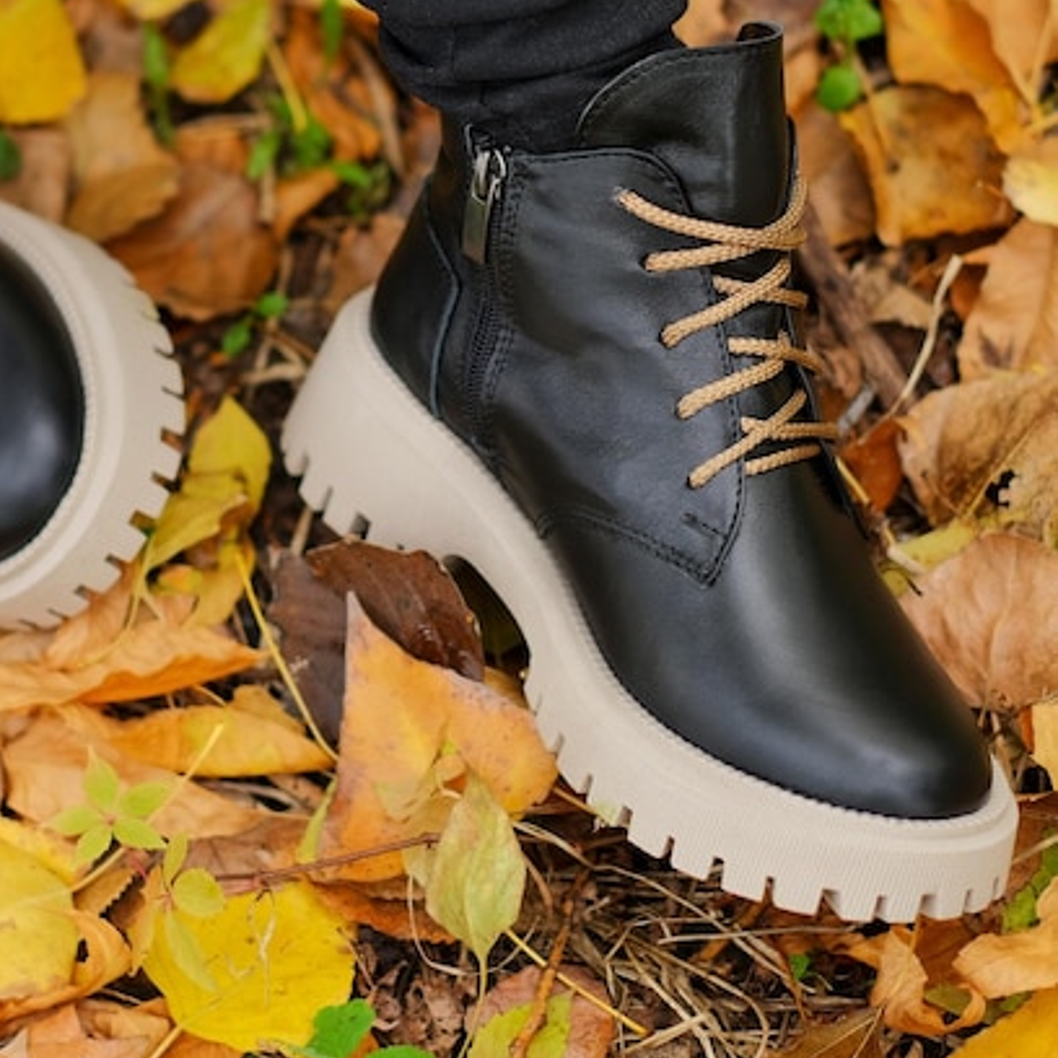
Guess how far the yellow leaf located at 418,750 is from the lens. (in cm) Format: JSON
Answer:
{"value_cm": 82.9}
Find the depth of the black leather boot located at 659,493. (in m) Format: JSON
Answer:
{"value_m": 0.818}
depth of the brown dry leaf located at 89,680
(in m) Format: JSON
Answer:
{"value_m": 0.881}
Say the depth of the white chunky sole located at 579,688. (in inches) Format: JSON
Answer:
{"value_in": 32.7}
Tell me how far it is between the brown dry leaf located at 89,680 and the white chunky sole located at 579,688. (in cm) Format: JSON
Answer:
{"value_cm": 16.4}
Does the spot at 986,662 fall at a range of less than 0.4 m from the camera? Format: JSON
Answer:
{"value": false}
